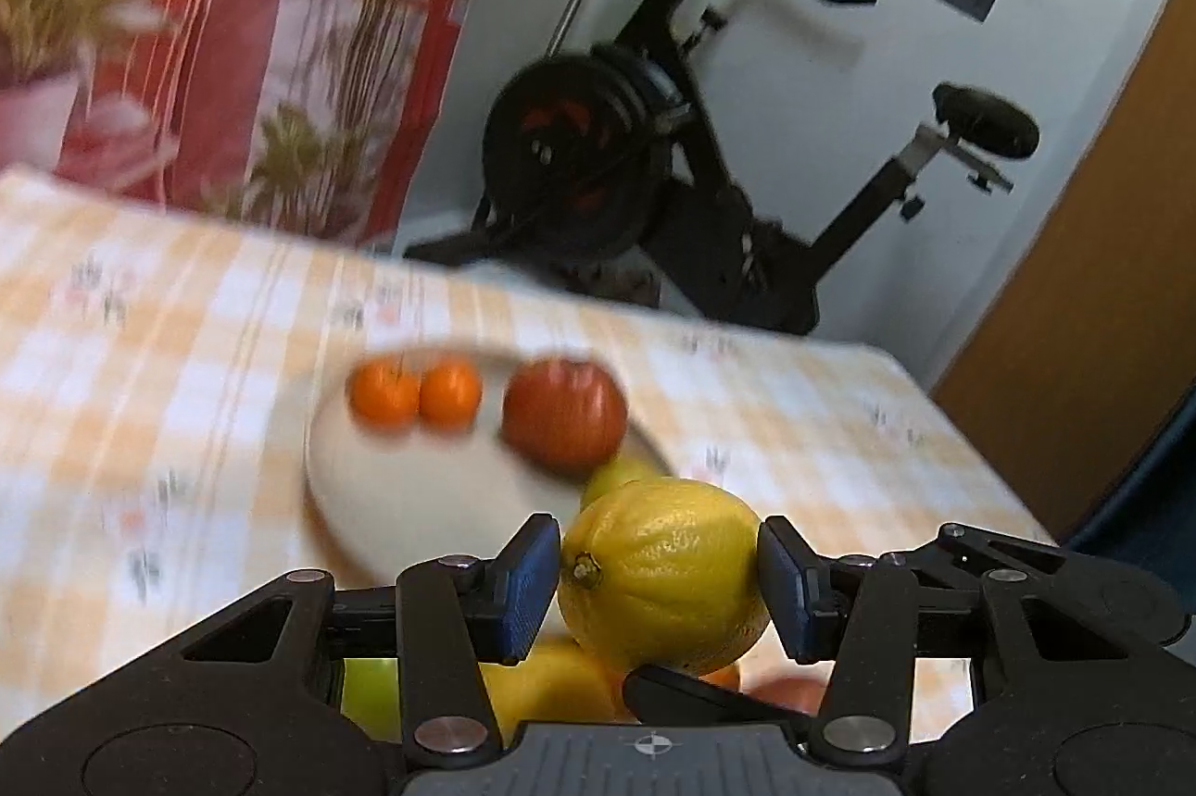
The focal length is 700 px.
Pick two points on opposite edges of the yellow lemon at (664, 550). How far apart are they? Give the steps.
Physical span ≈ 4.5 cm
Endpoints: (660, 663), (668, 477)
Span in the image = √((668 − 660)² + (663 − 477)²) = 186 px
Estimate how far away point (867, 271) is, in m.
1.499
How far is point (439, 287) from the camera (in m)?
0.491
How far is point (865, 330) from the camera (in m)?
1.542
